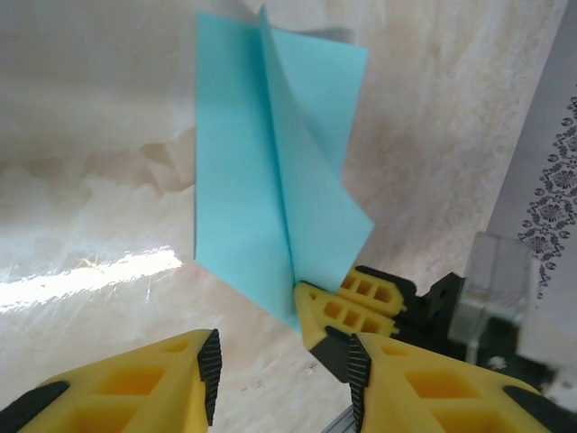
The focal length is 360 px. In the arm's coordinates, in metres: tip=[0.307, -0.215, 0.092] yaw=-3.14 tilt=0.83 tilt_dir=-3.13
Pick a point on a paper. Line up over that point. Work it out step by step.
Paper: at (279, 225)
Going straight down, the gripper lands at: (141, 247)
Error right in the picture ~ 0.078 m
Error up in the picture ~ -0.017 m (measured parallel to the ground, though from here the point appears above the landing spot)
Picture right, in the arm's axes = (cos(yaw), sin(yaw)) = (cos(-3.14), sin(-3.14)) = (-1.000, -0.002)
Picture up, in the arm's axes = (-sin(yaw), cos(yaw)) = (0.002, -1.000)
Move = error right * picture right + error up * picture up = 0.078 * (-1.000, -0.002) + (-0.017) * (0.002, -1.000) = (-0.078, 0.017) m
New position = tip + move = (0.307, -0.215) + (-0.078, 0.017) = (0.229, -0.198) m
Length of the move = sqrt((-0.078)**2 + 0.017**2) = 0.080 m
Lined up already (within 0.02 m)? 0.080 >= 0.02, so no
